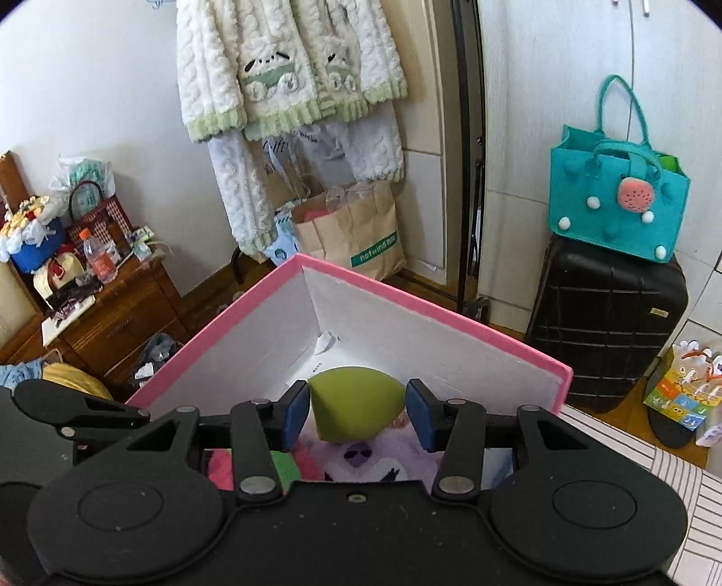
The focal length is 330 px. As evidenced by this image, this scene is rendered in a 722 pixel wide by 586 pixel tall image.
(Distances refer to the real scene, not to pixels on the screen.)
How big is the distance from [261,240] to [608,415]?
1111 millimetres

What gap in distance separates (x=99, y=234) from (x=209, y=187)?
21.99 inches

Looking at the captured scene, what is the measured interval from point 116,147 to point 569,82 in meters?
1.354

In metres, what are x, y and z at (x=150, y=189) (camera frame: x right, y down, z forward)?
(-0.770, -0.466, 1.035)

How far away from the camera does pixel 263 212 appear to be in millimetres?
813

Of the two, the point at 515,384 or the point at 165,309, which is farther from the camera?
the point at 165,309

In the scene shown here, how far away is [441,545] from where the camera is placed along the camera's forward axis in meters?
0.042

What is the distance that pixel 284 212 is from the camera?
1.130 meters

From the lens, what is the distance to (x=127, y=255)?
2.759ft

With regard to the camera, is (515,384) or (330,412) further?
(515,384)

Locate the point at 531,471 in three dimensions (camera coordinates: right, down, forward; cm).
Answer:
(3.5, 3.1, 5.5)

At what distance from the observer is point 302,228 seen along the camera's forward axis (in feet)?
3.060

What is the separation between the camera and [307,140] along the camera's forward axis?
1123 millimetres

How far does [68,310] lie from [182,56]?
2.389ft

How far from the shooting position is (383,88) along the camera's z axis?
0.716 meters

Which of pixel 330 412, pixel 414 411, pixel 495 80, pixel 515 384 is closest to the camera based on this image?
pixel 414 411

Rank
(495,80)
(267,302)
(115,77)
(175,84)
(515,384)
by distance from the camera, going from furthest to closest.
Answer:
(175,84) > (115,77) > (495,80) > (267,302) > (515,384)

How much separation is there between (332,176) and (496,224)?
0.690 meters

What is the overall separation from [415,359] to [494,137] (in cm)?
71.6

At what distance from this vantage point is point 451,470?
0.061m

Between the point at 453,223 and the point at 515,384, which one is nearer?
the point at 515,384

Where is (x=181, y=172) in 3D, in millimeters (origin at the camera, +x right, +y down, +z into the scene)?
(-674, -546, 1097)

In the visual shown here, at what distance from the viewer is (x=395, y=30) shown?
27.19 inches
